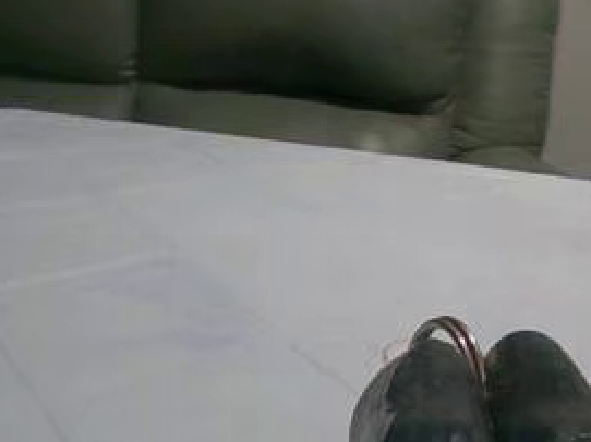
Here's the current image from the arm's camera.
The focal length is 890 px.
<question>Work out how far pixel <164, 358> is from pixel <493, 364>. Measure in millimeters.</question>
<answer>Estimated: 291 mm.</answer>
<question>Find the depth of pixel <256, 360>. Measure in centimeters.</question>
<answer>That's 37.7 cm.</answer>
